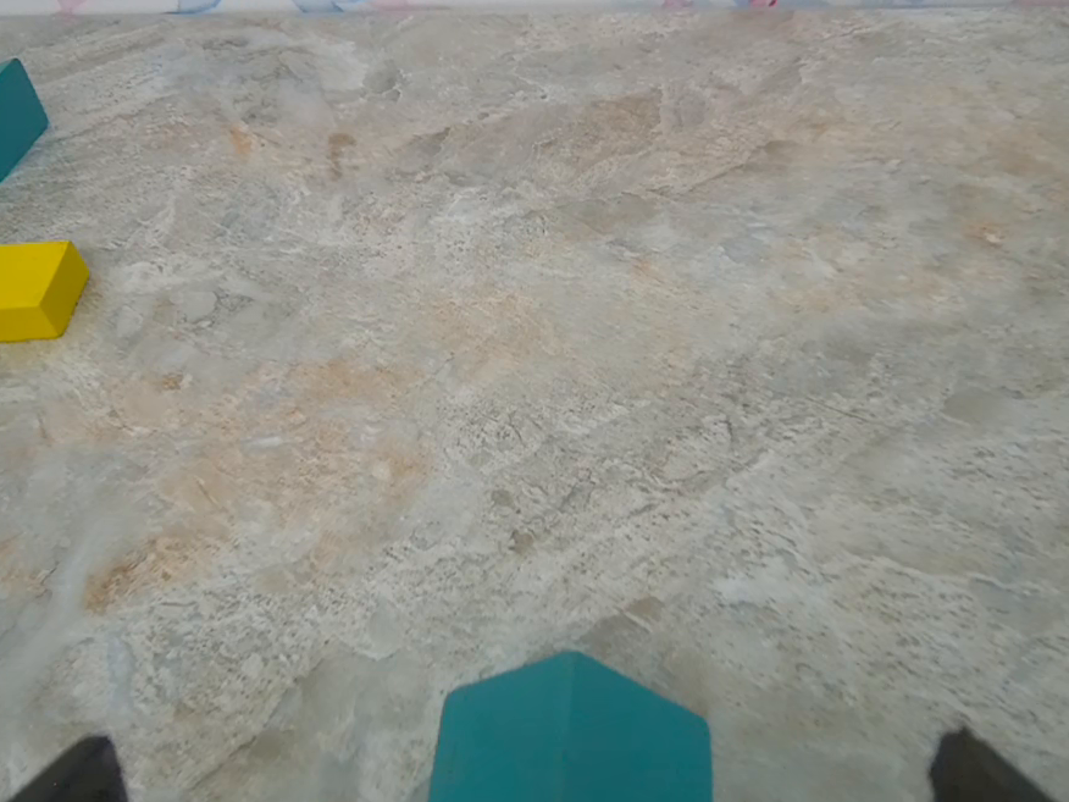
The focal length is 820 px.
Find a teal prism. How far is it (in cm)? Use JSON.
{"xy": [568, 770], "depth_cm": 14.6}
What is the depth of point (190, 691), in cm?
18.8
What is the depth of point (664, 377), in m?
0.242
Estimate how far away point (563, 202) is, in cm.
30.0
